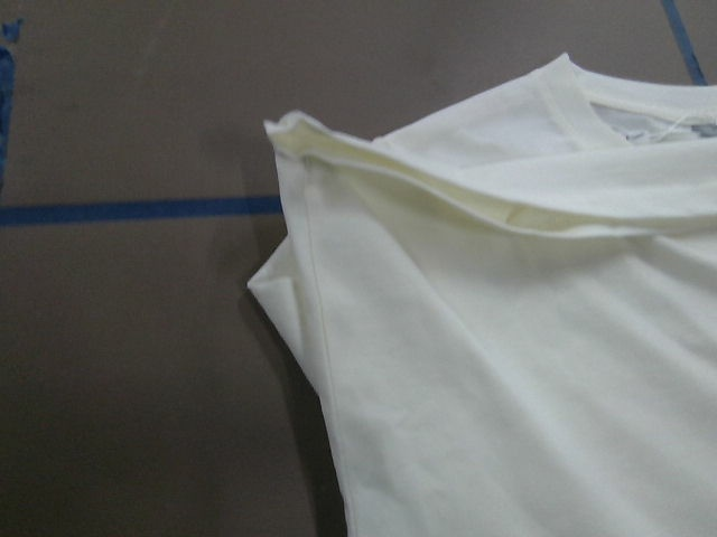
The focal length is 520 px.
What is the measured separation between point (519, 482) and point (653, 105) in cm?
22.4

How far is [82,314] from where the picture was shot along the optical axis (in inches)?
8.45

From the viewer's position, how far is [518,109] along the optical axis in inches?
10.93

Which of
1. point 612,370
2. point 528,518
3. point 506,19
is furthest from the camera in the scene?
point 506,19

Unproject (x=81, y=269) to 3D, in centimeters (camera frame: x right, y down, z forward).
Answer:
(-11.7, -0.1, 21.9)

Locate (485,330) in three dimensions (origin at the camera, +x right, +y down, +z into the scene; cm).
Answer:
(5.8, 2.7, 23.8)

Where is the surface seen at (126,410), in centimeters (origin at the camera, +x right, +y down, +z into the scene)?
(-9.3, 5.5, 20.8)

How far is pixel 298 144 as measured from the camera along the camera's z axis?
24.1 centimetres

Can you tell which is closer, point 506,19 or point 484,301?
point 484,301

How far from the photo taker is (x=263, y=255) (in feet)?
0.761

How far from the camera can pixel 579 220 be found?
0.841ft

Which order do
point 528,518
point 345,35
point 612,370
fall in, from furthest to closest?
point 345,35, point 612,370, point 528,518

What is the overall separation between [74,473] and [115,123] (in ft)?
0.496

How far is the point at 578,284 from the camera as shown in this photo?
252mm

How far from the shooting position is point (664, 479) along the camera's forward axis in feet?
0.755

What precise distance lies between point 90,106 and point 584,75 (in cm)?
26.0

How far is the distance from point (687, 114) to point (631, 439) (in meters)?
0.190

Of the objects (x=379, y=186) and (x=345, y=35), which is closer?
(x=379, y=186)

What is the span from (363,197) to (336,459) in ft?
0.377

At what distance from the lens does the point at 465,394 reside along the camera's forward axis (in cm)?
22.3

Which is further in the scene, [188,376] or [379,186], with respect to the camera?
[379,186]

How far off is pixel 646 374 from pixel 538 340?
5.3 centimetres

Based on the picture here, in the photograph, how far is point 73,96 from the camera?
239mm
